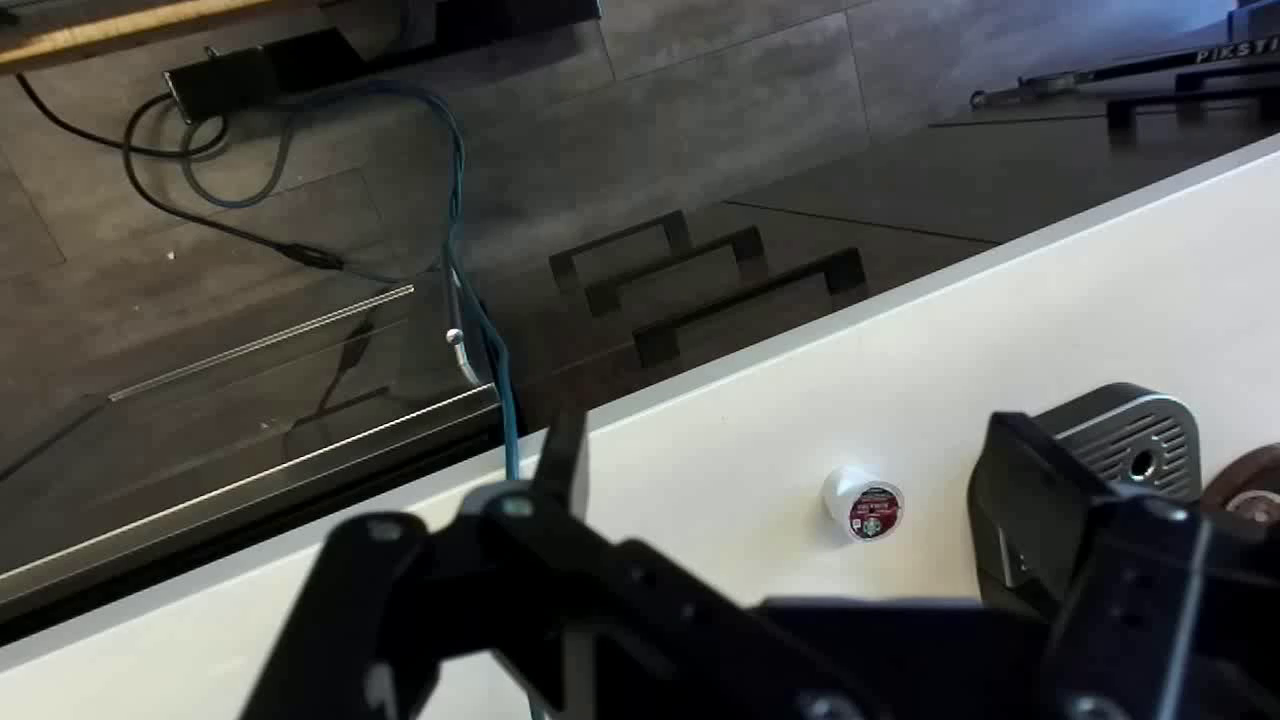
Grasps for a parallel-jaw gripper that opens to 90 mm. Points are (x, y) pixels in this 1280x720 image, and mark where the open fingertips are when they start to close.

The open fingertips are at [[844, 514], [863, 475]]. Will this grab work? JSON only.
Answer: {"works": false, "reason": "too_narrow"}

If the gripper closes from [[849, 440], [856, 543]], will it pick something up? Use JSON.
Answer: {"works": true}

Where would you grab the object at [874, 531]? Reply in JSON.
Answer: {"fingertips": [[823, 529], [883, 460]]}

